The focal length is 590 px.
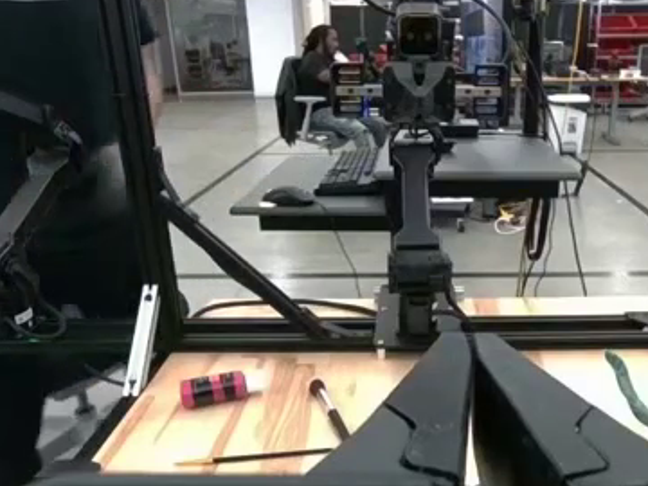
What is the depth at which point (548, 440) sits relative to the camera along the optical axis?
0.204ft

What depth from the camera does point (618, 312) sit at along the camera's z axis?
86.9 cm

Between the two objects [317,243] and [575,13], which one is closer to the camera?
[317,243]

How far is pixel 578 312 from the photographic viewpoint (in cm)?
88.8

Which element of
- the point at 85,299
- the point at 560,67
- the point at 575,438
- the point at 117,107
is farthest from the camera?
the point at 560,67

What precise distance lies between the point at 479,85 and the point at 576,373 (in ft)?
1.329

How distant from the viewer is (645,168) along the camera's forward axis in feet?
16.576

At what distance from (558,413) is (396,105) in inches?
21.05

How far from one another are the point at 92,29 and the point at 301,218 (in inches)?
23.92

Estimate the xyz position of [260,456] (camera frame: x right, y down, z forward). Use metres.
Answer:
(-0.068, 0.234, 0.653)

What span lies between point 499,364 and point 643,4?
5647 millimetres

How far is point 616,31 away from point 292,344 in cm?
502.3

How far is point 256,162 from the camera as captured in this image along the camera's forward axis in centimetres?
473.4

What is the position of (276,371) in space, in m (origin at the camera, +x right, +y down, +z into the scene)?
(-0.062, 0.176, 0.813)

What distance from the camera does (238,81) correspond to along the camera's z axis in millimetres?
5498

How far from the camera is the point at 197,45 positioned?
17.915 ft

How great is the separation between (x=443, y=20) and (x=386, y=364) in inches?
17.83

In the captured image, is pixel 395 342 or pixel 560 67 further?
pixel 560 67

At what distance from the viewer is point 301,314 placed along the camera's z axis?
845 mm

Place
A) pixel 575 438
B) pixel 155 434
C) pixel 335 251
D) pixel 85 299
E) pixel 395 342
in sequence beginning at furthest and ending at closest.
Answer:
pixel 335 251 → pixel 85 299 → pixel 395 342 → pixel 155 434 → pixel 575 438

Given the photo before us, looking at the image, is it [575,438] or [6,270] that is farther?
[6,270]

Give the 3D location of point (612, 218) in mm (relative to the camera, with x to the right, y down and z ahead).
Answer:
(2068, -176, 3938)

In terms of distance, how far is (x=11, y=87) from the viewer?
33.72 inches
